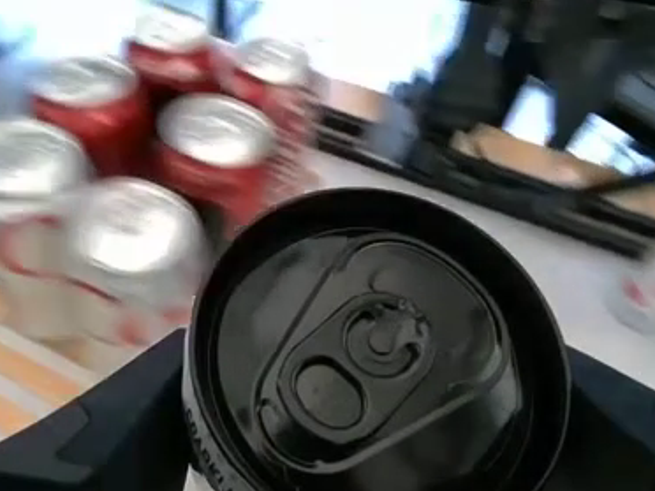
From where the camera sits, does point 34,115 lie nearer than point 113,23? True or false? true
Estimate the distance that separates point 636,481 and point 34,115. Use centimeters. My estimate is 31.8 cm.
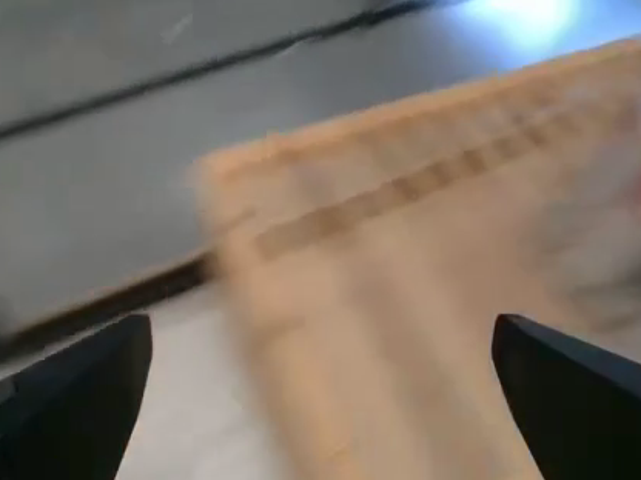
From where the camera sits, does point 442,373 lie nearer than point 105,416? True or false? false
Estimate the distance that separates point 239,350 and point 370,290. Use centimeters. My estimate is 15.8 cm.
